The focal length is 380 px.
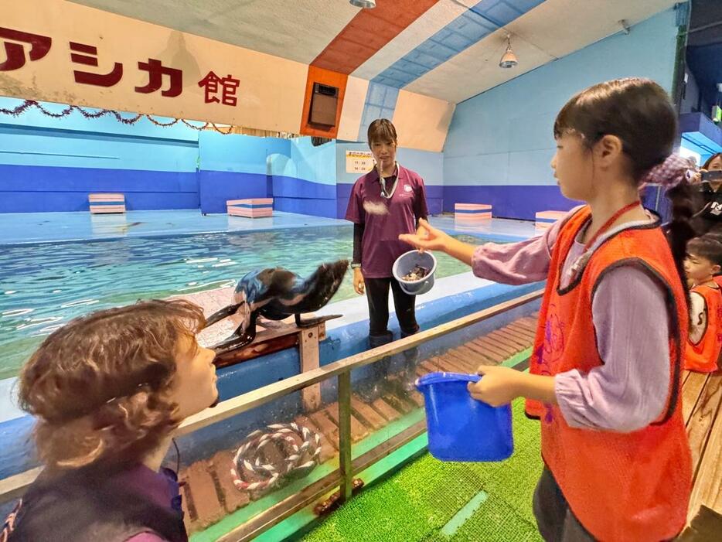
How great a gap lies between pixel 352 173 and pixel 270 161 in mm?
6074

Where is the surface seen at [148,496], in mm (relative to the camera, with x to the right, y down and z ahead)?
(-336, 356, 603)

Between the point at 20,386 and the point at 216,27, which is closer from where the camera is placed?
the point at 20,386

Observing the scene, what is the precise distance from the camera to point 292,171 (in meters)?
14.2

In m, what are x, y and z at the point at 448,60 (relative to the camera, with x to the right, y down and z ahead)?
(2.08, -4.99, 9.06)

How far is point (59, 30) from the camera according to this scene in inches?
187

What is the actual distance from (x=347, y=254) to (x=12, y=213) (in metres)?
12.6

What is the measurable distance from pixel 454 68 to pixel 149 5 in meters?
6.99

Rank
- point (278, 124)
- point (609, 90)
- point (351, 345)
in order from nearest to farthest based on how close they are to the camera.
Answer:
point (609, 90) < point (351, 345) < point (278, 124)

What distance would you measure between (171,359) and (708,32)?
456 inches

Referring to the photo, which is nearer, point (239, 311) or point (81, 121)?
point (239, 311)

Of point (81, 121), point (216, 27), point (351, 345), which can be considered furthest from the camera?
point (81, 121)

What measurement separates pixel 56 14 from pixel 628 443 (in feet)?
22.1

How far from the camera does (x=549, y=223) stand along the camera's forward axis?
30.5 feet

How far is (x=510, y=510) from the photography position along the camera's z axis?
64.2 inches

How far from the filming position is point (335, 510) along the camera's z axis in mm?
1632

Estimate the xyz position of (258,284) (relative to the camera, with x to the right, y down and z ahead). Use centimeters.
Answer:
(-54, 7, 202)

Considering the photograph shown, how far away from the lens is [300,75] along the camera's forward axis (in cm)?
707

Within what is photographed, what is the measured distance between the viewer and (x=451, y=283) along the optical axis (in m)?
4.36

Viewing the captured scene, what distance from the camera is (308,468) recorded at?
181 cm

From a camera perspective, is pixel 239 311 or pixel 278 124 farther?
pixel 278 124

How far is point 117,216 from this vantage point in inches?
485

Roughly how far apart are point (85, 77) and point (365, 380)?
5.62 meters
